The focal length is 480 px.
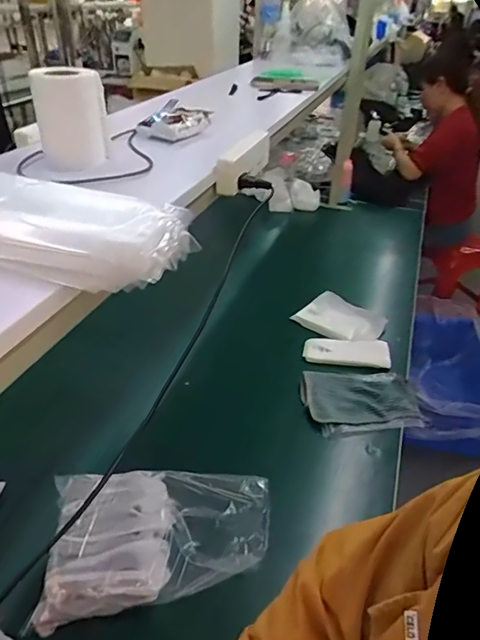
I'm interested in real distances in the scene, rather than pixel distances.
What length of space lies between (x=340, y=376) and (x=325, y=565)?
2.099 ft

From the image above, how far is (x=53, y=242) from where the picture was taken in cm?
41.5

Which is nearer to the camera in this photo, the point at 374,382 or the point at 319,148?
the point at 374,382

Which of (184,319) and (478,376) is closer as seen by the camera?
(184,319)

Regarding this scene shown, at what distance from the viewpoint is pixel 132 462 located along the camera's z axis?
3.251 ft

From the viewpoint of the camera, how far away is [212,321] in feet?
5.283

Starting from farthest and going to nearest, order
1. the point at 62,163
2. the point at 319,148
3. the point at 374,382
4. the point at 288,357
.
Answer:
the point at 319,148, the point at 288,357, the point at 374,382, the point at 62,163

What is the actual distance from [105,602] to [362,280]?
5.443ft

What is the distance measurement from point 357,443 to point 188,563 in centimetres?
37.2

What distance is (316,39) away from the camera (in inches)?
60.92

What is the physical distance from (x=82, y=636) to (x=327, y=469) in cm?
45.9

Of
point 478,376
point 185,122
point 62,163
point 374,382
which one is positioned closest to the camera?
point 62,163

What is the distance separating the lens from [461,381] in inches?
83.64

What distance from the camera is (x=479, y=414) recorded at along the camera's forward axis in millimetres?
1638

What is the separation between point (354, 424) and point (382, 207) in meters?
1.218

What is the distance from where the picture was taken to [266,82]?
121.9 centimetres

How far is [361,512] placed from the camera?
2.630 feet

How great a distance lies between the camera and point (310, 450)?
925 mm

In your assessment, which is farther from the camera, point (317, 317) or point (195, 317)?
point (195, 317)

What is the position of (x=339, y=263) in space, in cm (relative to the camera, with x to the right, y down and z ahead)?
(41.4, -23.3, 198.5)

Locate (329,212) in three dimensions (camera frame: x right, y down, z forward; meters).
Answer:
(0.347, -0.417, 1.866)

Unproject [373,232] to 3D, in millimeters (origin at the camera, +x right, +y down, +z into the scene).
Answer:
(533, -350, 1913)

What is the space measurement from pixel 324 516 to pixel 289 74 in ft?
3.773
